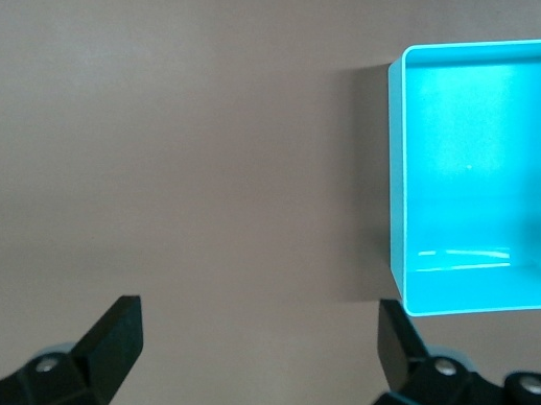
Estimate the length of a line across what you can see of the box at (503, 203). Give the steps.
Real size ≈ 31.9 cm
Opposite edges: (502, 42), (505, 310)
Size in the image = √((505 − 502)² + (310 − 42)²) = 268 px
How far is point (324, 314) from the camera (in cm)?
59.3
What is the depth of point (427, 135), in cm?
55.4
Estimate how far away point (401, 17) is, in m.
0.532
